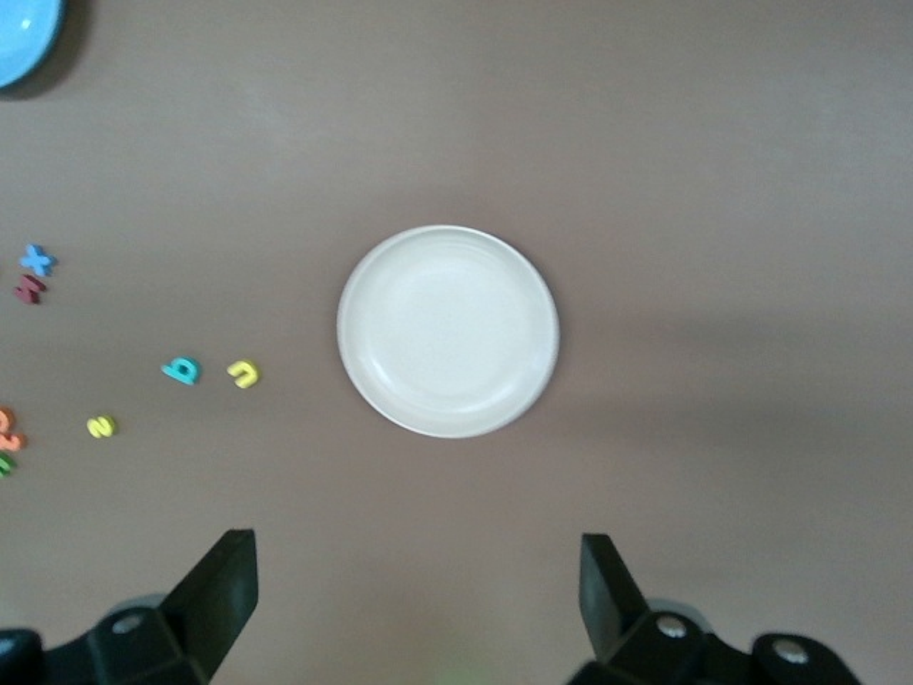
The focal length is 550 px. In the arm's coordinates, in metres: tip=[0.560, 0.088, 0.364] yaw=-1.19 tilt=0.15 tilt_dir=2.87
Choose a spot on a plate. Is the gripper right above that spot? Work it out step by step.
Plate: pixel (448, 317)
Where the gripper would land: (479, 318)
Error right in the picture ~ -0.029 m
Error up in the picture ~ 0.001 m
Picture right, in the arm's axes = (cos(yaw), sin(yaw)) = (cos(-1.19), sin(-1.19)) = (0.372, -0.928)
Picture up, in the arm's axes = (-sin(yaw), cos(yaw)) = (0.928, 0.372)
Move = error right * picture right + error up * picture up = -0.029 * (0.372, -0.928) + 0.001 * (0.928, 0.372) = (-0.010, 0.027) m
Goal = tip + move = (0.560, 0.088) + (-0.010, 0.027) = (0.550, 0.115) m
Length of the move = sqrt((-0.010)**2 + 0.027**2) = 0.029 m
Lined up (within 0.02 m)? 0.029 >= 0.02, so no
